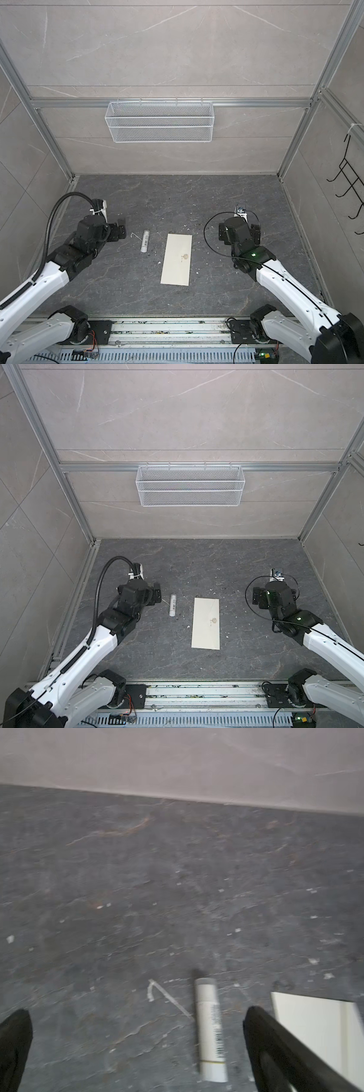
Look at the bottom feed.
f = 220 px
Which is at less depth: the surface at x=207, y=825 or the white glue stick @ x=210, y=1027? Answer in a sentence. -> The white glue stick @ x=210, y=1027 is closer to the camera.
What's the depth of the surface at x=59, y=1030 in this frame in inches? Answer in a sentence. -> That's 9.4 inches.
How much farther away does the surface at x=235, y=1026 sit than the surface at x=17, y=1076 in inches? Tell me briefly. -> 8.7 inches.
